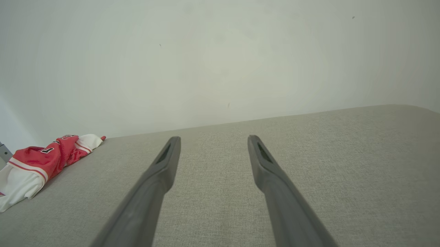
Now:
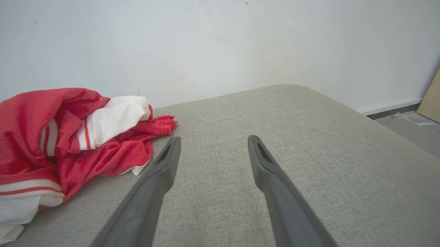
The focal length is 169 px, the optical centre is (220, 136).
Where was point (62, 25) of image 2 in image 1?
[180, 47]
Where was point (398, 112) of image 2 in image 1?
out of view
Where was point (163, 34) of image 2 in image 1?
[263, 52]
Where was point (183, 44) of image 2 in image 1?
[280, 61]
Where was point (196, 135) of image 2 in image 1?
[310, 154]
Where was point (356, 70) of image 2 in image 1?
out of view
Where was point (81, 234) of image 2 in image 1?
[220, 231]
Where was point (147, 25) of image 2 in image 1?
[250, 45]
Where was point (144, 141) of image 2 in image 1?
hidden
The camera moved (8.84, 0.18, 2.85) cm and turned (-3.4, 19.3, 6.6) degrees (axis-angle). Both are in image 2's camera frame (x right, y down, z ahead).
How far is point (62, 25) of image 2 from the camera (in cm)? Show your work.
Match in image 1: (180, 47)
Lens distortion: too large to triangulate
Depth ≈ 42.5 cm
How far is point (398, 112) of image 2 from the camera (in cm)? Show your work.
Match in image 1: out of view, so can't triangulate
Depth ≈ 75.6 cm
